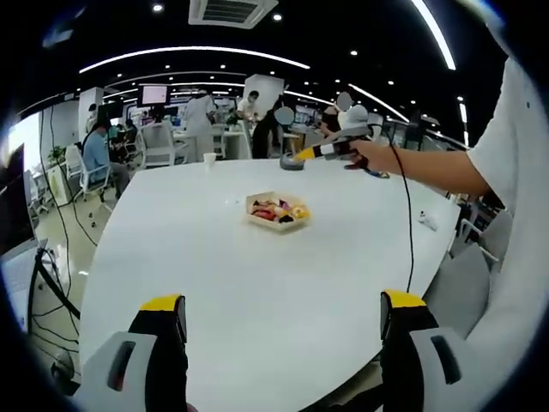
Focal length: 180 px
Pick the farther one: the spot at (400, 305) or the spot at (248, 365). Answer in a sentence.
The spot at (248, 365) is the more distant one.
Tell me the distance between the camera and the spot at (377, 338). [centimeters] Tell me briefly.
Roughly 25cm from the viewpoint.
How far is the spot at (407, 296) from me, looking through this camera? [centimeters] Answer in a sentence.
It's 8cm away.
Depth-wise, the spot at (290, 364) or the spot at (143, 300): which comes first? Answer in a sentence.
The spot at (290, 364) is closer to the camera.
